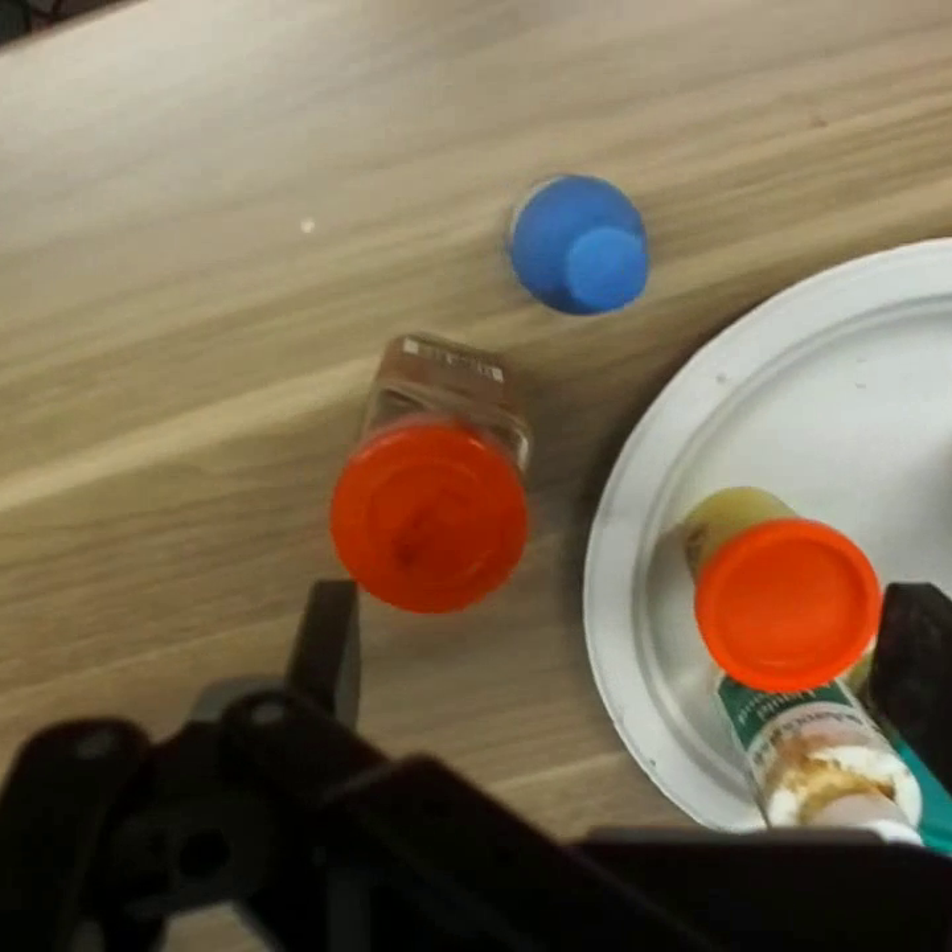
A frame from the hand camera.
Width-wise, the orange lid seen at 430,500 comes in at 1.7 inches.
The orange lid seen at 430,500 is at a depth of 8.3 inches.
